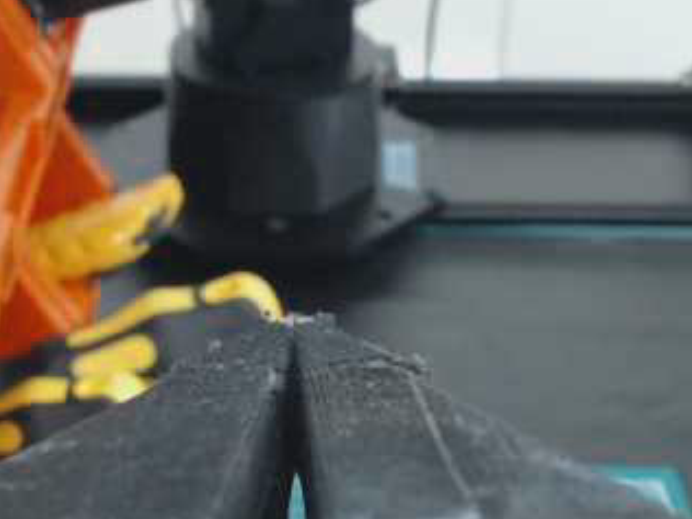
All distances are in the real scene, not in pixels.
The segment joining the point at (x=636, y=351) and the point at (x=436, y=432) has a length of 24.7 inches.
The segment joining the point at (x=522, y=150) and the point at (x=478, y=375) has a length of 9.6 inches.
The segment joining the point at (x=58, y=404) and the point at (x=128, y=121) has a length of 19.4 inches.
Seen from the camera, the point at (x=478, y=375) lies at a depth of 27.2 inches.
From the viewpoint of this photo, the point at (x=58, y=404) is 15.3 inches away.
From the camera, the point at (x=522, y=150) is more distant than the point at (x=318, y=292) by 5.9 inches.
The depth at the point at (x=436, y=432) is 4.2 inches.
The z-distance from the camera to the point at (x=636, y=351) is 28.2 inches.
